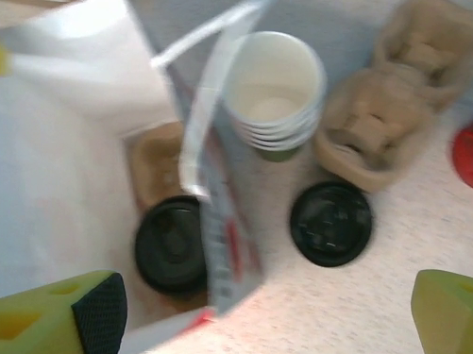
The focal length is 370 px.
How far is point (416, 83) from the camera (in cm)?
36.7
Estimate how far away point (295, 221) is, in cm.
39.1
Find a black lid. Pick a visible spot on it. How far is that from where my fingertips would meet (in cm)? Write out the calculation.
Where the fingertips would meet: pixel (266, 288), depth ≈ 9.3 cm
Black lid: pixel (331, 217), depth ≈ 39.8 cm
Ahead = object depth − fingertip depth = 39.8 − 9.3 = 30.5 cm
Right of the fingertips ≈ 7.5 cm
Down from the fingertips ≈ 3.7 cm
Total distance = √(ahead² + right² + down²) = √(30.5² + 7.5² + 3.7²) = 31.6 cm
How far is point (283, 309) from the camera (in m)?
0.418
